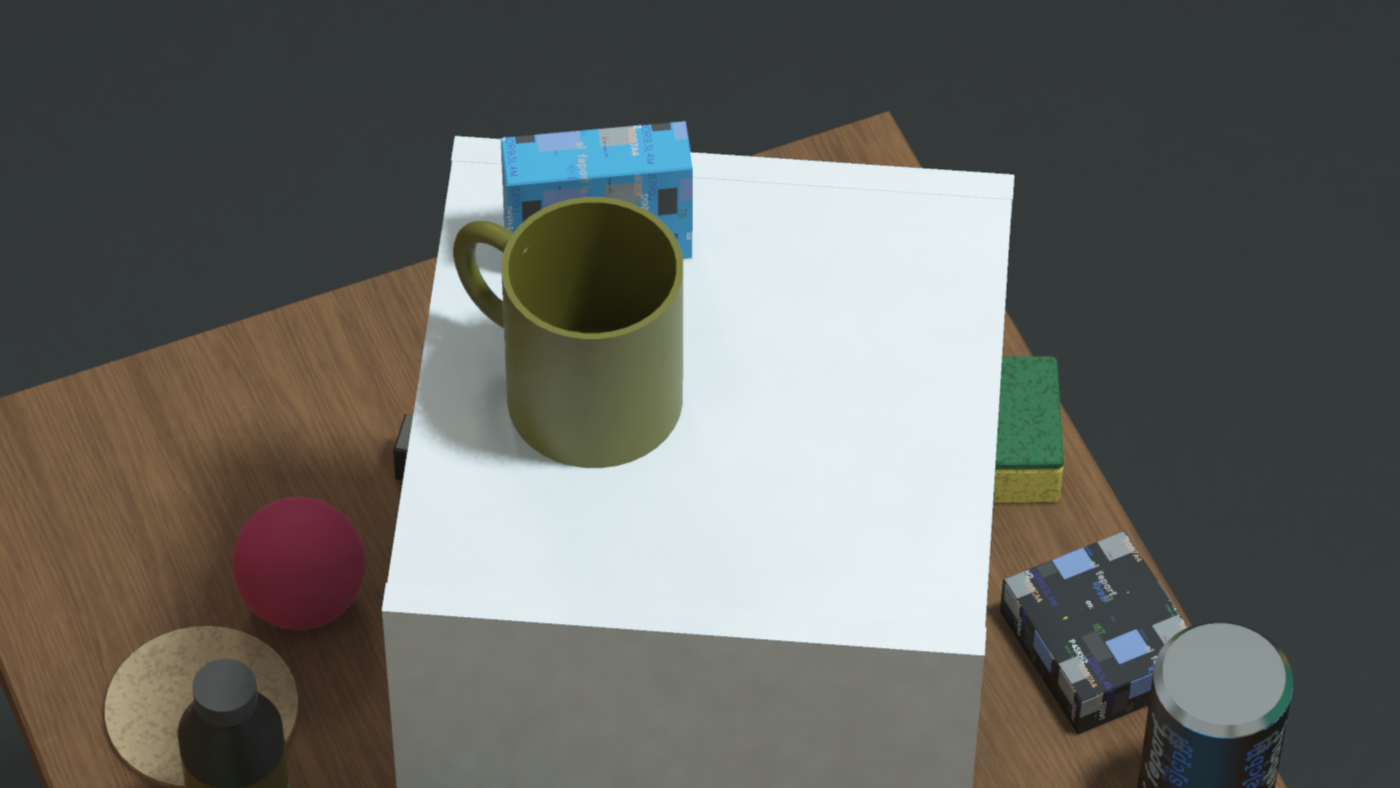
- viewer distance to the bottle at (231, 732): 2.28 metres.
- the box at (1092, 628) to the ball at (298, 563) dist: 0.40 metres.
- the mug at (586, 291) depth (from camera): 2.16 metres.
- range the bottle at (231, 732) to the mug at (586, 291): 0.29 metres.
